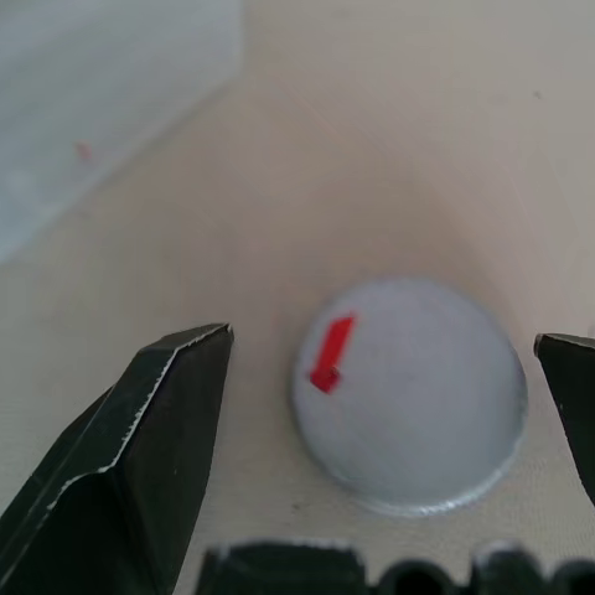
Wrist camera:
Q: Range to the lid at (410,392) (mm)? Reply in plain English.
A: Measured from the camera, the lid at (410,392) is 100 millimeters away.
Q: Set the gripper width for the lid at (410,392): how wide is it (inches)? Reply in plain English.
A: The lid at (410,392) is approximately 2.0 inches in width.
